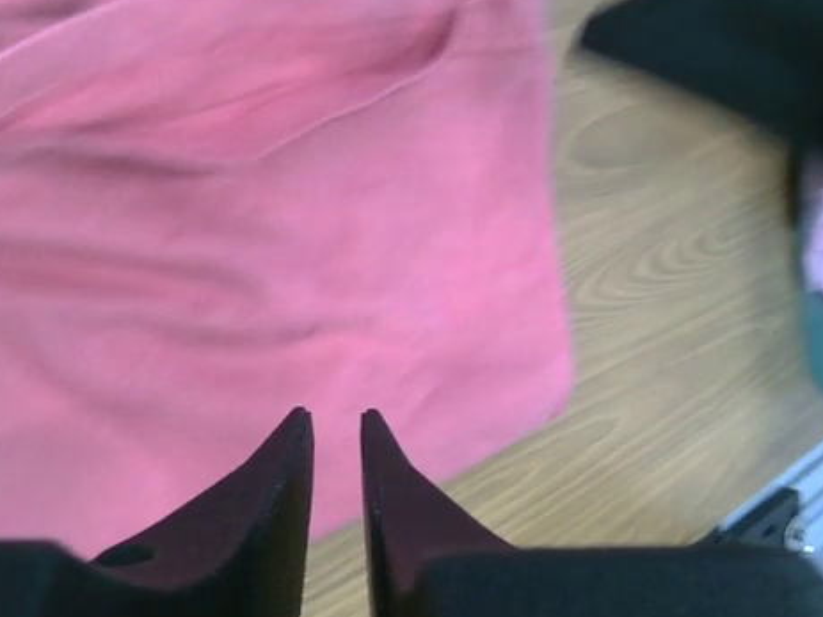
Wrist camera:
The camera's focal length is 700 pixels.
Operator question: is the pink cloth at 185,171 on the right of the gripper?
no
Tell me how much farther the gripper must advance to line up with the pink cloth at 185,171. (Unit: cm) Digits only.
10.2
